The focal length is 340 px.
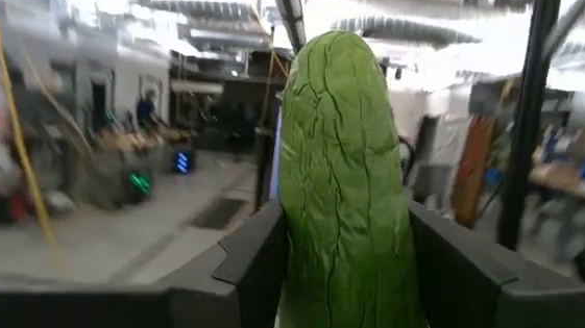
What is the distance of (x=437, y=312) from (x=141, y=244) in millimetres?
3775

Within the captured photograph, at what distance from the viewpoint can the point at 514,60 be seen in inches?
165.02

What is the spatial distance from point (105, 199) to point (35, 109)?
128.5 centimetres

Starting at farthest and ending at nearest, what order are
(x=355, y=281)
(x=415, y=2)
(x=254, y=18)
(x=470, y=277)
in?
(x=254, y=18) > (x=415, y=2) > (x=355, y=281) > (x=470, y=277)

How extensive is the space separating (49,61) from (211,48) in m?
2.110

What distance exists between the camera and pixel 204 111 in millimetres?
5723

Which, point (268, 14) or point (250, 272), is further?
point (268, 14)

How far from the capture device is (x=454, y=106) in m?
4.799

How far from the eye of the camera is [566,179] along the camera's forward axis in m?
3.884

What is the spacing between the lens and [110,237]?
11.550 feet

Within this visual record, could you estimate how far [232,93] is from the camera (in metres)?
5.670

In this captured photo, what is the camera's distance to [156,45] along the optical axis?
5.305 m

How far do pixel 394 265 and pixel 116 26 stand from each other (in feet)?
18.518

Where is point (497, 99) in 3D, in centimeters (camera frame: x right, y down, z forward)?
(276.1, -86.8, 435.5)

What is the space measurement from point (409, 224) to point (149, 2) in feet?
16.487

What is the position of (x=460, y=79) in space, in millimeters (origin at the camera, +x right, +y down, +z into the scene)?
(2417, -1215, 4699)

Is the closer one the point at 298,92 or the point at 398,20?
the point at 298,92

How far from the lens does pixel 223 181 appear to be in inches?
232.01

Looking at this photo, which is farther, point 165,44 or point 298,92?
point 165,44

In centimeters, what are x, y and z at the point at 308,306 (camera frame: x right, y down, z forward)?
(0.4, 3.7, 8.8)

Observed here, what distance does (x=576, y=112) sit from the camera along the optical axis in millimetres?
4157

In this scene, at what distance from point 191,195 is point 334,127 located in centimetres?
529.5

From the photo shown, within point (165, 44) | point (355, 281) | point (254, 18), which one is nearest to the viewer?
point (355, 281)
